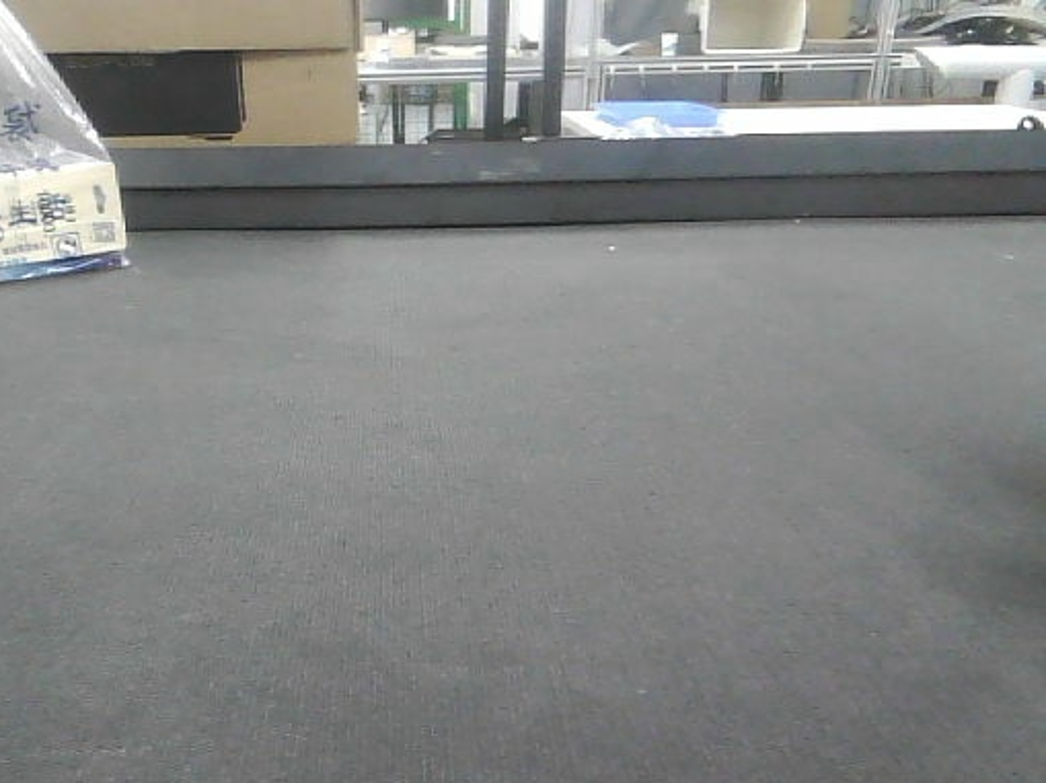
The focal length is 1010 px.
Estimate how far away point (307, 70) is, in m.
0.99
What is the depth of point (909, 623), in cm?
34.1
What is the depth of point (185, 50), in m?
0.97
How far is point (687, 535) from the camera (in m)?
0.41
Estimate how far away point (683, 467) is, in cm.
46.7
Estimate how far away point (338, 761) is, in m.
0.28
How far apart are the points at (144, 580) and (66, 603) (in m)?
0.03
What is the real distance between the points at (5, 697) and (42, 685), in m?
0.01
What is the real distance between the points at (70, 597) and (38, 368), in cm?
28.8
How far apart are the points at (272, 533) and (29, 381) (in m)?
0.25
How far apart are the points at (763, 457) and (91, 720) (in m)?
0.33
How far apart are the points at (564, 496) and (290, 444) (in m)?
0.14
